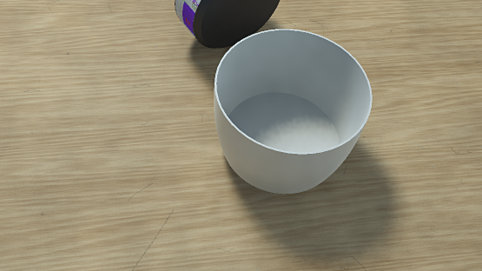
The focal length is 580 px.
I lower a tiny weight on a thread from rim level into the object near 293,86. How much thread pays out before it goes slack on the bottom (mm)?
62 mm.
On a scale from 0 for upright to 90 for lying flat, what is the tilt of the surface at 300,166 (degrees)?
2 degrees.
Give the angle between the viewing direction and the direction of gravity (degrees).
34 degrees.
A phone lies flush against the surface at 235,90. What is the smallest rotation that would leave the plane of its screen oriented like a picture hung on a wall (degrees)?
11 degrees.
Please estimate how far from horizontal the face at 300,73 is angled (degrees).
81 degrees.
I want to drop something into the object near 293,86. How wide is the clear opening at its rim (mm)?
100 mm.
